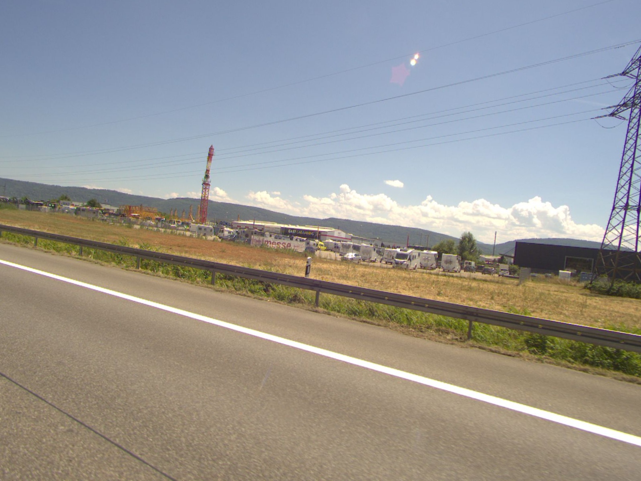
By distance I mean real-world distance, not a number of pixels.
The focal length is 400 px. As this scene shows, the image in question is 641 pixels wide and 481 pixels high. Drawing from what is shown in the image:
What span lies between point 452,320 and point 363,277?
46.4 feet

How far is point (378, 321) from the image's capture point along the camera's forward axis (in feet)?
32.6

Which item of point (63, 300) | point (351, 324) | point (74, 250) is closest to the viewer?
point (63, 300)

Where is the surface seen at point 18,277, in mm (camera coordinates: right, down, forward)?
(-7293, 860, 9434)

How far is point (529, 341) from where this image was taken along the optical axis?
401 inches

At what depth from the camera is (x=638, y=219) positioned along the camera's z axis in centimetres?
5081

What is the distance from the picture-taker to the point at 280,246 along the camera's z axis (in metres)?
59.0

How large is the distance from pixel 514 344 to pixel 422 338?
10.9 feet

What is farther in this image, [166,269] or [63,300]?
[166,269]

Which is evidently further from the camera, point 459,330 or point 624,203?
point 624,203

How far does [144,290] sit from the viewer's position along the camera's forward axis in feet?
32.8

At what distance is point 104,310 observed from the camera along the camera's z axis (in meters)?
7.04

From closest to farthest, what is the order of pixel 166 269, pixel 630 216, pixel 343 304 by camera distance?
pixel 343 304 < pixel 166 269 < pixel 630 216

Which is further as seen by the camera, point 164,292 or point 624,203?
point 624,203

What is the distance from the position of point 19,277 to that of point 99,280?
1765 millimetres

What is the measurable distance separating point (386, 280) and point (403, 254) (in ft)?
105

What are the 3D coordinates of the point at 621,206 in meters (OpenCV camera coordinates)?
(37.31, -4.06, 49.62)

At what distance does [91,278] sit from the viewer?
10.8 metres

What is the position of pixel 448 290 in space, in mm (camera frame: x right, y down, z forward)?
(6863, 2605, 21200)

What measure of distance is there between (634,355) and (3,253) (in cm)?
1978

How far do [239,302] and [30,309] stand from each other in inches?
182

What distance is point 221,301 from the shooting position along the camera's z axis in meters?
9.86

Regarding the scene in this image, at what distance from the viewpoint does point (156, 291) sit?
10.1m
